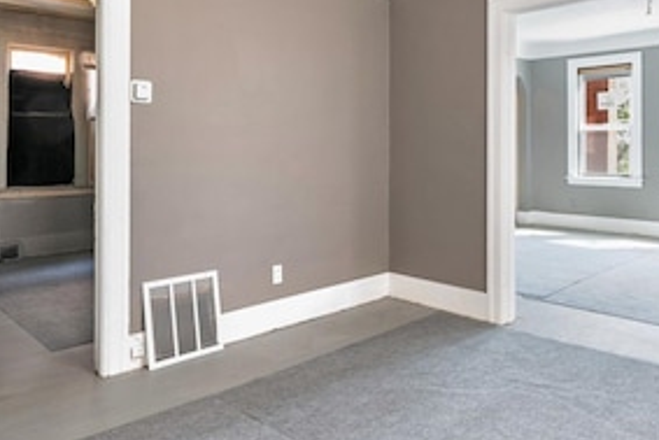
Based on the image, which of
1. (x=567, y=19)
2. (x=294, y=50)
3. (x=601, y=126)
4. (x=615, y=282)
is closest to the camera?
(x=294, y=50)

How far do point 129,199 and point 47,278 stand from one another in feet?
9.12

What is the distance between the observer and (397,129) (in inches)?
174

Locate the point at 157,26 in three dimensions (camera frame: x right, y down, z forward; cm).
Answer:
(-94, -109, 315)

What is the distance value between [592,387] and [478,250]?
1281mm

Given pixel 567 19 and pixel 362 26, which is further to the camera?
pixel 567 19

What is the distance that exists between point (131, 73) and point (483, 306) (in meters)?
2.67

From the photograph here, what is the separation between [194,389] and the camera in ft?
9.81

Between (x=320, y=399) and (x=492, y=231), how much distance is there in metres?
1.73

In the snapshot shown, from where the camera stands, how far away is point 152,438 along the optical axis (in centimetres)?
250

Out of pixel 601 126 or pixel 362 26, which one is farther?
pixel 601 126

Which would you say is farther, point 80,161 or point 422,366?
point 80,161

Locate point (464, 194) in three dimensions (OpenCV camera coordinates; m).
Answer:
(0.96, -0.21, 4.02)

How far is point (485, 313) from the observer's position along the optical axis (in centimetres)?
395

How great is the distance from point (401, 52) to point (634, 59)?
435cm

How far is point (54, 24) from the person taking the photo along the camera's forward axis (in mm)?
6209

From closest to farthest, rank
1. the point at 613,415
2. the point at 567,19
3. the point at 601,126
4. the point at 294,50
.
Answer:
1. the point at 613,415
2. the point at 294,50
3. the point at 567,19
4. the point at 601,126

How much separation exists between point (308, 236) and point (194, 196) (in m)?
0.92

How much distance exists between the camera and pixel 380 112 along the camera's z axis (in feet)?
14.4

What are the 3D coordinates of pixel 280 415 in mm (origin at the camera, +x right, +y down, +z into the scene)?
(-203, 839, 2677)

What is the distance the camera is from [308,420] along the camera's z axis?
263cm

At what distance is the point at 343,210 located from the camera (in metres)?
4.23

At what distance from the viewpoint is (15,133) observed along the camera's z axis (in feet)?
19.9
